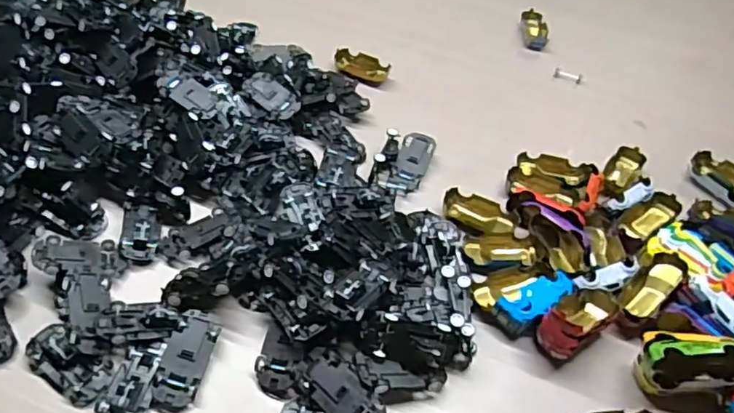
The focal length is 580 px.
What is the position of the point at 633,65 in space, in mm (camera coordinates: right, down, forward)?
(321, -172, 714)

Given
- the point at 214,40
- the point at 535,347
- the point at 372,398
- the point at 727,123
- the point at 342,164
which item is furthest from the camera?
the point at 727,123

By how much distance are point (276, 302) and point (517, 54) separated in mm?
465

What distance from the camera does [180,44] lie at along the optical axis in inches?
21.67

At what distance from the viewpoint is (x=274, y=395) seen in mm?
387

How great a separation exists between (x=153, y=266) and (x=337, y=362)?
0.168 m

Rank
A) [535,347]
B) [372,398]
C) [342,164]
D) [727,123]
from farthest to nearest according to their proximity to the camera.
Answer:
1. [727,123]
2. [342,164]
3. [535,347]
4. [372,398]

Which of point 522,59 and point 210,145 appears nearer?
point 210,145

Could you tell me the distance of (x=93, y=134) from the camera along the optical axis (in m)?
0.463

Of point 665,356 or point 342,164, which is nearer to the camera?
point 665,356

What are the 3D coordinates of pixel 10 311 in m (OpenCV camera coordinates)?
(-0.251, 0.074, 0.395)

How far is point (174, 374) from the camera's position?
0.377 m

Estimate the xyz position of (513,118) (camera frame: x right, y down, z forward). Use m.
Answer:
(0.155, -0.094, 0.622)

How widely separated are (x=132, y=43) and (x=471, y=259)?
37.8cm

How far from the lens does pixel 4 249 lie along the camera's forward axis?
413mm

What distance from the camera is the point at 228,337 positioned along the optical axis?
1.354 feet

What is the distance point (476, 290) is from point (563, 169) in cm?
17.4

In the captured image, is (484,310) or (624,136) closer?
(484,310)

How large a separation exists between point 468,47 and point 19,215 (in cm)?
52.2

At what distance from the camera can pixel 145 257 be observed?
0.442m

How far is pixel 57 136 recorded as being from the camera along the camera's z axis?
0.476 meters

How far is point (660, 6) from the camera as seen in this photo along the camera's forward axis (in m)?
0.848

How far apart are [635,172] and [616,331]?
19.2cm
